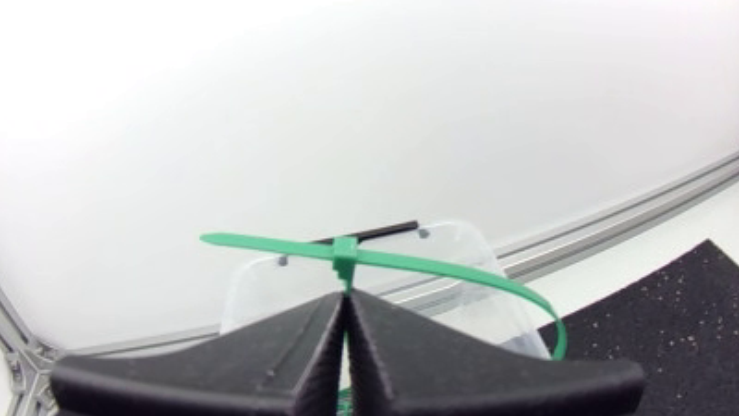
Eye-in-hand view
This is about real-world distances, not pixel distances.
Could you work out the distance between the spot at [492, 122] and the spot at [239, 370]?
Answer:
approx 17.2in
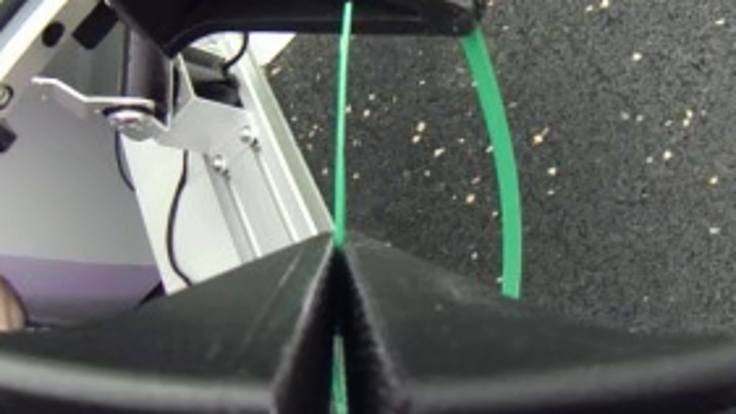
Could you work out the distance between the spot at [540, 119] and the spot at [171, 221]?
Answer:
approx 15.2in
